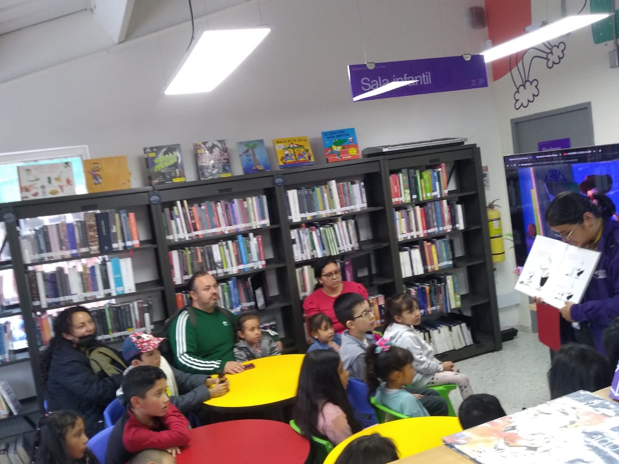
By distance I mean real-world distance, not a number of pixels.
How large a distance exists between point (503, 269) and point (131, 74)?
427 cm

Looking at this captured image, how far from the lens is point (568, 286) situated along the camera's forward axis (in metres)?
2.43

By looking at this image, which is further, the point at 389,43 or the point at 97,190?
the point at 389,43

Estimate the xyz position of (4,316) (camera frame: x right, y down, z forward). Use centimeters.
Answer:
(-224, 62, 386)

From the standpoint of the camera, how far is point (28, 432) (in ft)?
13.2

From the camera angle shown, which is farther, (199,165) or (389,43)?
(389,43)

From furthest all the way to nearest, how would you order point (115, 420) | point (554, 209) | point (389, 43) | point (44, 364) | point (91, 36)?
point (389, 43)
point (91, 36)
point (44, 364)
point (115, 420)
point (554, 209)

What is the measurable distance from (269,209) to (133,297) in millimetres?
1391

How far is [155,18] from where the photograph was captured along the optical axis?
4534mm

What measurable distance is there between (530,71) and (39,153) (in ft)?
15.0

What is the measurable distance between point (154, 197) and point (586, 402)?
11.3ft

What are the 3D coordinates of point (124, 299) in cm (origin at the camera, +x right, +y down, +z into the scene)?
(-155, 57, 442)

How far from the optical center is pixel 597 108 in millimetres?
4683

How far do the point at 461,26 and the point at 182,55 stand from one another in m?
2.97

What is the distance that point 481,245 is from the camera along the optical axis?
5457mm

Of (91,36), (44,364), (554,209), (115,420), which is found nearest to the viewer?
(554,209)

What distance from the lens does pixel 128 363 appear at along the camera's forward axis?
3783mm

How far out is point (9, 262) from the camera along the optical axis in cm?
393

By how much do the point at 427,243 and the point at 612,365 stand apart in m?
3.53

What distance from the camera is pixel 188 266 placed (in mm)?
4341

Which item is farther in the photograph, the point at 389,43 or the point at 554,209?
the point at 389,43

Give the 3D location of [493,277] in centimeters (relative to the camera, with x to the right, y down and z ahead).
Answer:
(186, 46, 541)

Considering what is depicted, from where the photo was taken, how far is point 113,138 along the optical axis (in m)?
4.43
